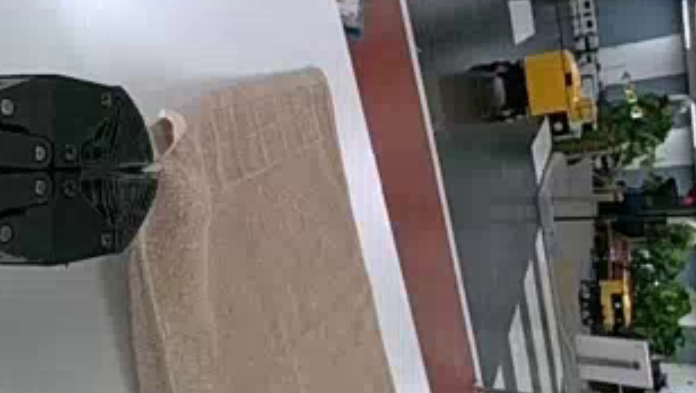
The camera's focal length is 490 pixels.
**Question:** The spot at pixel (x=62, y=3) vs the spot at pixel (x=486, y=82): is the first one farther from the camera?
1. No
2. Yes
**Answer:** 1.

**Question:** The spot at pixel (x=527, y=197): more than 4 m from the lens or not?
1. No
2. Yes
**Answer:** 2.

**Question:** What is the distance between the camera and the spot at pixel (x=538, y=100)?
1. 4.5 m
2. 13.5 m
3. 7.8 m
**Answer:** 1.

**Question:** the depth at the spot at pixel (x=493, y=80)?
1. 10.0 m
2. 20.9 m
3. 4.7 m
**Answer:** 3.

**Question:** Is the spot at pixel (x=428, y=93) at a shallower depth than the spot at pixel (x=371, y=190)?
1. No
2. Yes
**Answer:** 1.

**Question:** what's the real distance the spot at pixel (x=538, y=100) to the spot at pixel (x=493, y=80)
1. 2.7 m
2. 0.9 m
3. 1.6 m
4. 0.5 m
**Answer:** 4.

**Question:** Tell me the distance between the spot at pixel (x=486, y=82) and the spot at pixel (x=62, y=3).
1. 4.7 m
2. 9.1 m
3. 2.5 m
4. 1.3 m
**Answer:** 1.

